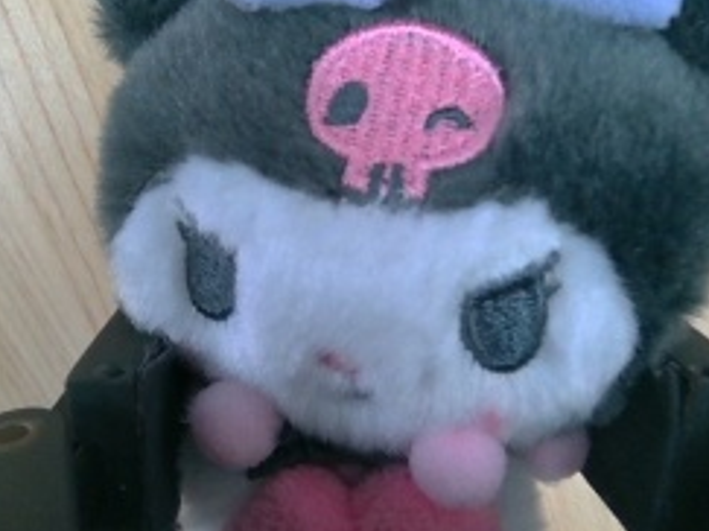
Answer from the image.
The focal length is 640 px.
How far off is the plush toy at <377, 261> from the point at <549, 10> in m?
0.029 m
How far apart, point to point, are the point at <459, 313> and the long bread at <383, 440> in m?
I can't spot any long bread.
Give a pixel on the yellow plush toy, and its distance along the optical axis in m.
I can't find the yellow plush toy in this picture.
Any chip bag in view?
no
